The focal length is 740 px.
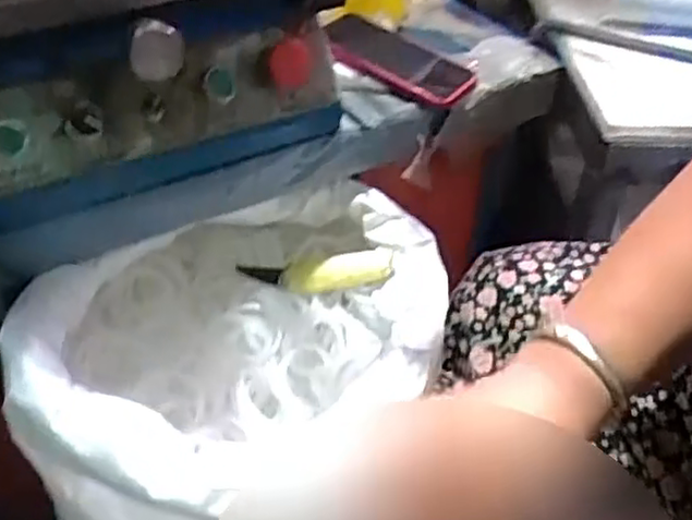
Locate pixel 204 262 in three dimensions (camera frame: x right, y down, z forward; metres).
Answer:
(-0.153, 0.002, 0.790)

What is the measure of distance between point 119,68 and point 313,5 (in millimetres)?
173

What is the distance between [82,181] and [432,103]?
341 millimetres

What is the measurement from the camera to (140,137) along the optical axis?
600 mm

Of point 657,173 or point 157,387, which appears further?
point 657,173

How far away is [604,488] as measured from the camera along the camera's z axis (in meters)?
0.400

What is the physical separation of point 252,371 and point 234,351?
0.024 m

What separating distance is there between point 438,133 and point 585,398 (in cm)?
42.2

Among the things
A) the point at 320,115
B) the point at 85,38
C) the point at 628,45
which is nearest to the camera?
the point at 85,38

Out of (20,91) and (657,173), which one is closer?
(20,91)

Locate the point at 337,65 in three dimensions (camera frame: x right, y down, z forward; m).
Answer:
(-0.010, -0.197, 0.748)

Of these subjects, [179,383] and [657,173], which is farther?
[657,173]

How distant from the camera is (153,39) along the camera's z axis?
1.742 ft

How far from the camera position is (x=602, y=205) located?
0.748 meters

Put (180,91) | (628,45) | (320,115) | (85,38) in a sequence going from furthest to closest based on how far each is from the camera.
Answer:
(628,45), (320,115), (180,91), (85,38)

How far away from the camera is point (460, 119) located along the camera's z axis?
2.487 ft

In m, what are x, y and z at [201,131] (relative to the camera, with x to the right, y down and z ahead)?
(-0.129, -0.114, 0.647)

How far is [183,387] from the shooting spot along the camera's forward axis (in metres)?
0.641

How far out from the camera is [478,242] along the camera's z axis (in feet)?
3.367

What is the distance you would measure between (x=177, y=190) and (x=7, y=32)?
0.610 feet

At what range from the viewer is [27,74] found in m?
0.567

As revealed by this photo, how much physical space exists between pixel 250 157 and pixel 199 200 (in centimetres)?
5.9

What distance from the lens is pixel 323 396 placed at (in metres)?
0.691
